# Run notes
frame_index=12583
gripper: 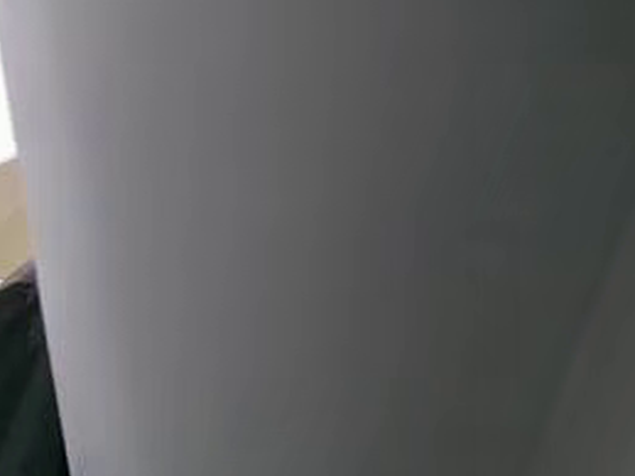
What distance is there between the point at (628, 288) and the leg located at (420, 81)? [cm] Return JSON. {"answer_cm": 1.7}
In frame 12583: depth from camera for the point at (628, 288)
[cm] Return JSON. {"answer_cm": 5.4}
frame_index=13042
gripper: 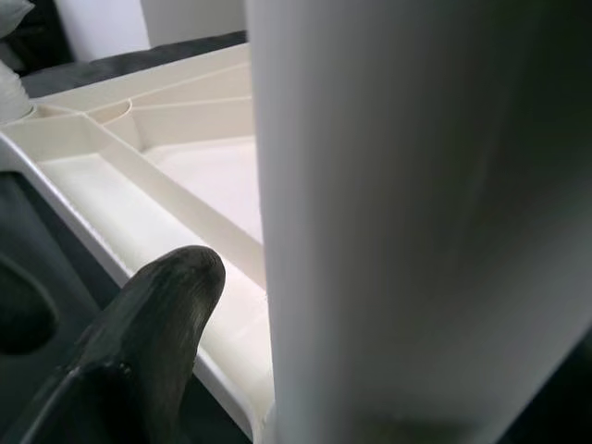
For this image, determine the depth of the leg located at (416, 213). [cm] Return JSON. {"answer_cm": 4.9}
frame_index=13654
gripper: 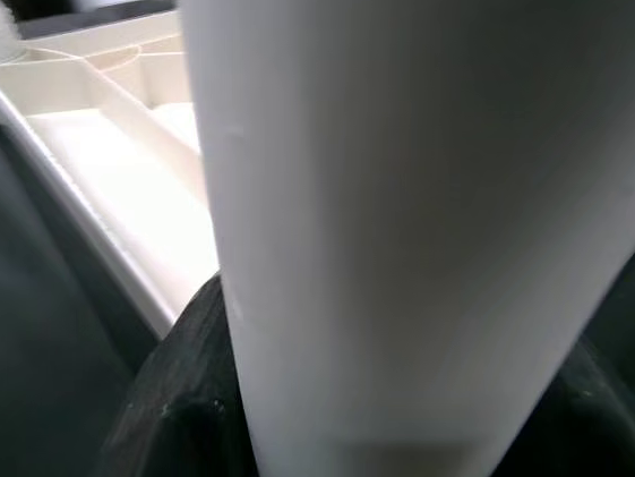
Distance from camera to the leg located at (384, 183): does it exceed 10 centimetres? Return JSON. {"answer": false}
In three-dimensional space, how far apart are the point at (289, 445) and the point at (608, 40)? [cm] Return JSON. {"answer_cm": 5.7}
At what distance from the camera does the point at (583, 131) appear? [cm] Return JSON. {"answer_cm": 4.4}
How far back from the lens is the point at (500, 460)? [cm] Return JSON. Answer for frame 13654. {"answer_cm": 6.3}
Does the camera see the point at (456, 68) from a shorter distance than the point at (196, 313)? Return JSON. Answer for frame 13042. {"answer": true}
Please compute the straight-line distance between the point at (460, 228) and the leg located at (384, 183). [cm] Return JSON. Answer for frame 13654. {"answer_cm": 1.0}
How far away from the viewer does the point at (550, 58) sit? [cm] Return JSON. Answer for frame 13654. {"answer_cm": 4.1}
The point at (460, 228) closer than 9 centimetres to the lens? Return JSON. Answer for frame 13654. {"answer": true}
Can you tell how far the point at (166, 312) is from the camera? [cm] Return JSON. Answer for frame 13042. {"answer_cm": 6.7}
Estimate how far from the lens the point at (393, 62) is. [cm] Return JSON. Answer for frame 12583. {"answer_cm": 4.6}
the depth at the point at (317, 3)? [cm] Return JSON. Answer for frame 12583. {"answer_cm": 4.4}
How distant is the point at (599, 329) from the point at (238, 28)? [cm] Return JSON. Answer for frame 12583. {"answer_cm": 2.6}
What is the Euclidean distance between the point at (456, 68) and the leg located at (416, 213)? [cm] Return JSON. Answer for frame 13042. {"answer_cm": 1.8}
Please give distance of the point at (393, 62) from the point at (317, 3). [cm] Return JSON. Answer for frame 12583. {"answer_cm": 0.4}
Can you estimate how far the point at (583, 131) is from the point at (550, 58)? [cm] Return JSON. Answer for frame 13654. {"answer_cm": 0.8}
